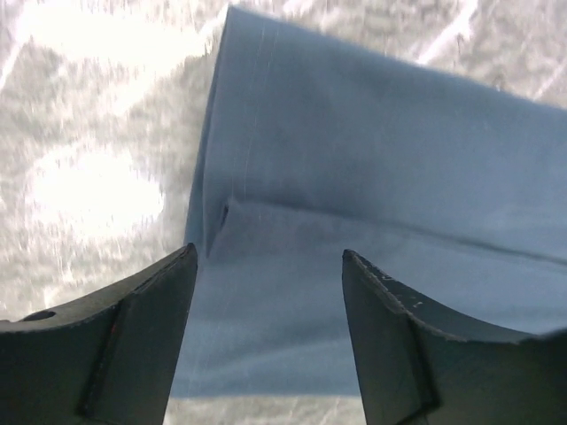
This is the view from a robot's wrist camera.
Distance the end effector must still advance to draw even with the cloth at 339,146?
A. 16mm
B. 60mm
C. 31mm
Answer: B. 60mm
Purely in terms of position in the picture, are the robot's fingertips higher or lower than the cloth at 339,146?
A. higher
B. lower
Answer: B. lower
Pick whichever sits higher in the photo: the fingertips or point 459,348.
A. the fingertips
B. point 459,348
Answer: A. the fingertips
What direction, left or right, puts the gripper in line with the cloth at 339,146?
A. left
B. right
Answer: B. right
